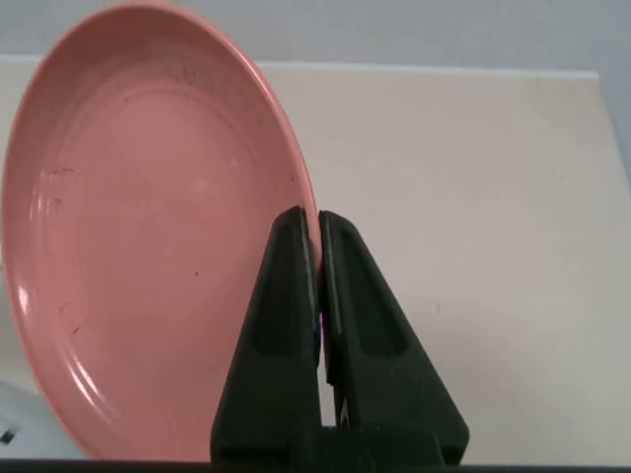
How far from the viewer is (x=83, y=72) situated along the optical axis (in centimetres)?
15.6

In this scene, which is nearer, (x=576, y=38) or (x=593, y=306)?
(x=593, y=306)

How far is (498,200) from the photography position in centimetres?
51.8

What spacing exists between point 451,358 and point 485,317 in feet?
0.189

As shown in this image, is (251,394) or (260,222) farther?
(260,222)

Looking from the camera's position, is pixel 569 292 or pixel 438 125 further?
pixel 438 125

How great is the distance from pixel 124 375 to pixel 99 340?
0.020 m

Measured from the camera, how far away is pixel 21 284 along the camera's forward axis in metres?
0.185

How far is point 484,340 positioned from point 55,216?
0.343 m

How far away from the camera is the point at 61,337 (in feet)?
0.608

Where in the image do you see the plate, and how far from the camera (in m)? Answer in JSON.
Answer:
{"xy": [153, 237], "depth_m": 0.165}

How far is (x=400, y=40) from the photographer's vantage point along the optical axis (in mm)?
651

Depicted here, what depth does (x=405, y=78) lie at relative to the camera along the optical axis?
68.3 cm

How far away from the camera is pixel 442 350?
14.76 inches

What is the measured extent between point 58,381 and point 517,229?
455 mm

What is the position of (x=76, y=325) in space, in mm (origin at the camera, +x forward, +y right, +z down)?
(184, -107, 40)

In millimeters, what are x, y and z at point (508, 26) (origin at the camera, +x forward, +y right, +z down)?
(606, 262, -288)

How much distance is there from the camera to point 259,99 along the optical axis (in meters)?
0.122
